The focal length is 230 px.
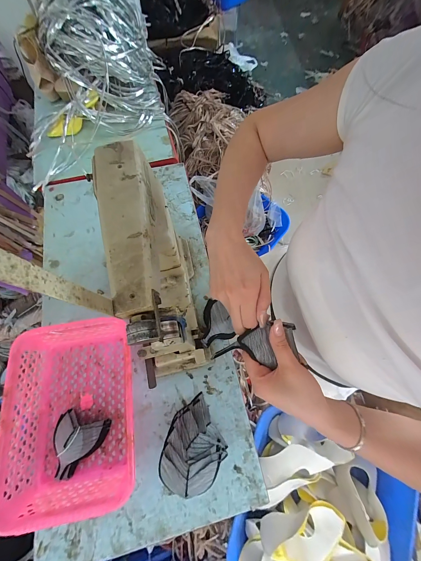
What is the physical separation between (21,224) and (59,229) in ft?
1.75

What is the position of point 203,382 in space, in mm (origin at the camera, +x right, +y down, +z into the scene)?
(-18, 261, 631)

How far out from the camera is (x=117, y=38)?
0.85 meters

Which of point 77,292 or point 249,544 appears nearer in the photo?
point 77,292

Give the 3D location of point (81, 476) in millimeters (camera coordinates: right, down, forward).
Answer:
(-290, 437, 567)

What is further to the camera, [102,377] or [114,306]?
[102,377]

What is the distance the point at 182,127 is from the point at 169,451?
1.69 m

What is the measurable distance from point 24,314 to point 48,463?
1.11 m

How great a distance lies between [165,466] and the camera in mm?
492

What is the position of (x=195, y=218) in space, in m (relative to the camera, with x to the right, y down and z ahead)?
(-0.049, -0.215, 0.784)

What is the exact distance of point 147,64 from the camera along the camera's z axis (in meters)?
1.02

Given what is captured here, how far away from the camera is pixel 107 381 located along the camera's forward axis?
630 millimetres

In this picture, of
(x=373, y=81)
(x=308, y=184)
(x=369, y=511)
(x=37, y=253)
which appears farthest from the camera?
(x=308, y=184)

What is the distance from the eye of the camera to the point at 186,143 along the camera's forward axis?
1424 millimetres

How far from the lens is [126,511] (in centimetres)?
55.8

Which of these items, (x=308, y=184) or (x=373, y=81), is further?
(x=308, y=184)

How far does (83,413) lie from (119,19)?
1.40m

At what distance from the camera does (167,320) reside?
1.063 feet

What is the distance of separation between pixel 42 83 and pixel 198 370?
50.09 inches

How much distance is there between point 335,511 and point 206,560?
50.9 cm

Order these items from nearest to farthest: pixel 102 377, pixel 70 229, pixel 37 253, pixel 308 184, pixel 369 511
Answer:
pixel 102 377
pixel 70 229
pixel 369 511
pixel 37 253
pixel 308 184

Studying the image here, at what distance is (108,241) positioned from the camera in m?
0.31

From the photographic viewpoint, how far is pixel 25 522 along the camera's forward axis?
47.7 cm
